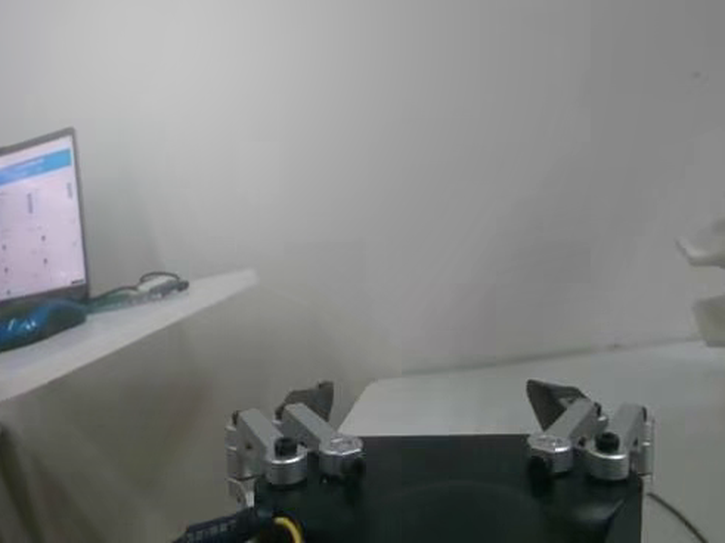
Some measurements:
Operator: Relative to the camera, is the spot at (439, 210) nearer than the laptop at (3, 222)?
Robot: yes
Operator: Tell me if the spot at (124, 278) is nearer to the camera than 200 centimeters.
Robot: yes
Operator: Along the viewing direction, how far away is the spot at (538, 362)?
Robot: roughly 64.1 centimeters
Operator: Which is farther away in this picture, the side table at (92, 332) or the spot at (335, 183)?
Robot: the spot at (335, 183)
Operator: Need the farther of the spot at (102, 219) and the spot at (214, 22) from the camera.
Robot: the spot at (102, 219)
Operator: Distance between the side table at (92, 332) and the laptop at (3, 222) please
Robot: roughly 44.7 centimeters
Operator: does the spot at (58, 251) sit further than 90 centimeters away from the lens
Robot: no
